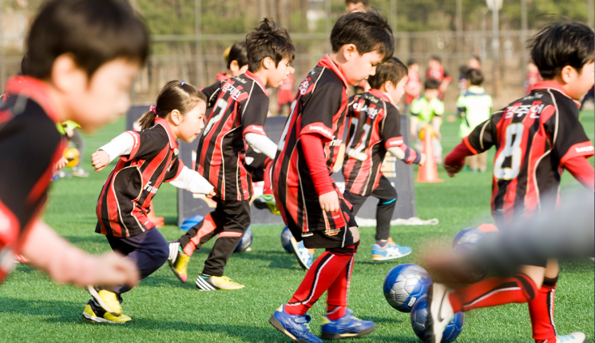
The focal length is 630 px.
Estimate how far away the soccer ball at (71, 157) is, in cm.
1086.7
